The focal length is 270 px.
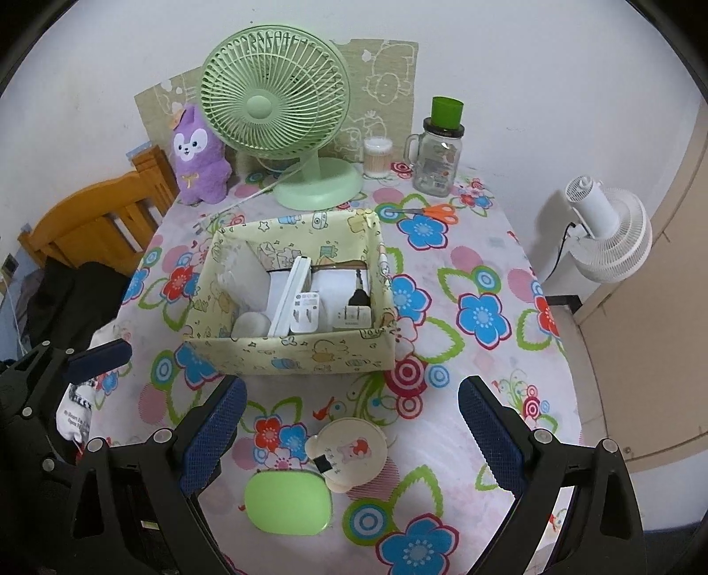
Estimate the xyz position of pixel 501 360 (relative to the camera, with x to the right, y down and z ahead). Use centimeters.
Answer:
(18.7, 7.3, 29.8)

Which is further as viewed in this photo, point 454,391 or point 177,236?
point 177,236

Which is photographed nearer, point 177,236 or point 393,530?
point 393,530

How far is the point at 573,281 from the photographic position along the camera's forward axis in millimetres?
1001

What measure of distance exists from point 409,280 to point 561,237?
2.566 ft

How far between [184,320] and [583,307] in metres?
1.588

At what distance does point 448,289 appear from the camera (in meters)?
0.358

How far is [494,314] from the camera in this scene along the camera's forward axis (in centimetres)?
33.4

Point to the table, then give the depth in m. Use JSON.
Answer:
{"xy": [509, 248], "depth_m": 0.402}

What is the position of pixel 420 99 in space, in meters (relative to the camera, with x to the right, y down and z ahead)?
(0.139, -0.412, 0.427)

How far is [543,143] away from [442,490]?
29.52 inches

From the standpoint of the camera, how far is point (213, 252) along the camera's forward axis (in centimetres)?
28.2

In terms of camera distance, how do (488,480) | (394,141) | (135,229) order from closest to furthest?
(488,480)
(394,141)
(135,229)

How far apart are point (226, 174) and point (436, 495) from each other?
62.7 cm

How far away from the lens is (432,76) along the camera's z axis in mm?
379

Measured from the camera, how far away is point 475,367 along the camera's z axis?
29.7 centimetres

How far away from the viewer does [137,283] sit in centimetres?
38.9

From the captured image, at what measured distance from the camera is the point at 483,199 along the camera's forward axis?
0.475 m
